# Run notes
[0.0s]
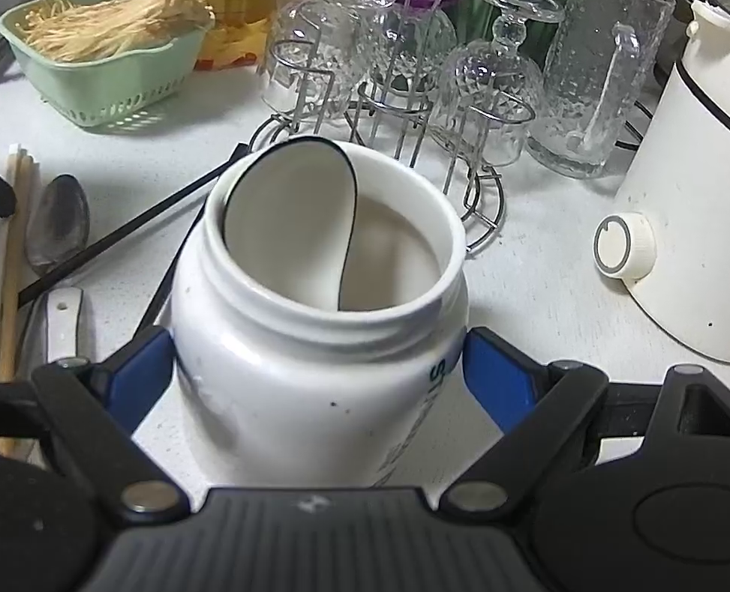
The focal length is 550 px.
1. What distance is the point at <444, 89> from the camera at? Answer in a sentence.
The depth of the point at <444, 89> is 13.0in.
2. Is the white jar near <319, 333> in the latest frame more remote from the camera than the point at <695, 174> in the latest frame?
Nope
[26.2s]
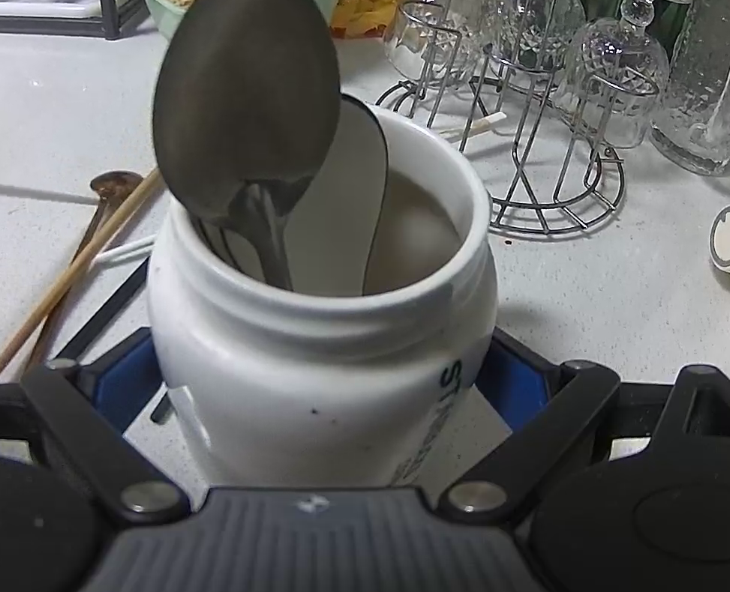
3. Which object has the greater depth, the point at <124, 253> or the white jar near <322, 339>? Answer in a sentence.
Seen from the camera, of the point at <124, 253> and the white jar near <322, 339> the further one is the point at <124, 253>.
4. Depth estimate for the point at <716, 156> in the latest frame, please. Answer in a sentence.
Along the camera's viewing axis, the point at <716, 156> in the latest frame is 13.3in out.
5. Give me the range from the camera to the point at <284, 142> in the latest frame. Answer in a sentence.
The camera depth at the point at <284, 142> in the latest frame is 3.3in.
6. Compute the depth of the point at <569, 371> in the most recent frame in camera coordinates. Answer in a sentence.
The estimated depth of the point at <569, 371> in the most recent frame from the camera is 3.9in.
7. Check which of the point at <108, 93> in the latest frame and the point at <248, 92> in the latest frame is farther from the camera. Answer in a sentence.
Ranking the point at <108, 93> in the latest frame and the point at <248, 92> in the latest frame by depth, the farther comes out as the point at <108, 93> in the latest frame.
